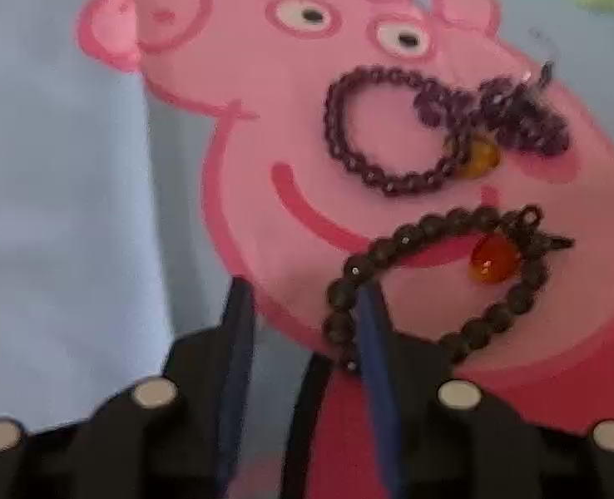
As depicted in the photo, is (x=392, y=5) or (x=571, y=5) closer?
(x=392, y=5)

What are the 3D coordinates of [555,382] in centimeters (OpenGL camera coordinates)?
(7.5, -4.2, -14.0)

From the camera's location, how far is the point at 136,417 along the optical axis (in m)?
0.075

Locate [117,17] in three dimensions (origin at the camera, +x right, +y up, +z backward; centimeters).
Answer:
(-8.1, 9.7, -19.1)

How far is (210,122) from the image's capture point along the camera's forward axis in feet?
0.554

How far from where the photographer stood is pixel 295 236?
15.2cm

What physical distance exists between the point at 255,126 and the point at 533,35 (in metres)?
0.170

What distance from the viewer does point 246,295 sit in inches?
4.43

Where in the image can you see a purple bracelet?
(377,134)

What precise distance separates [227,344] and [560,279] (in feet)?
0.388

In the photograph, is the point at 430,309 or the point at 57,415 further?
the point at 430,309

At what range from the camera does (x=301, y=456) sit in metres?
0.120

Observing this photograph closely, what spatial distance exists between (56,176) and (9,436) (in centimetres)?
10.0

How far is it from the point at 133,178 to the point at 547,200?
145mm

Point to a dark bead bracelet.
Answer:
[428,284]

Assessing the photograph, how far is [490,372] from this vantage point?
139mm

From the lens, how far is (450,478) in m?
0.070

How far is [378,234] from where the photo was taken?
15.7 cm

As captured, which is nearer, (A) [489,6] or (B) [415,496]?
(B) [415,496]
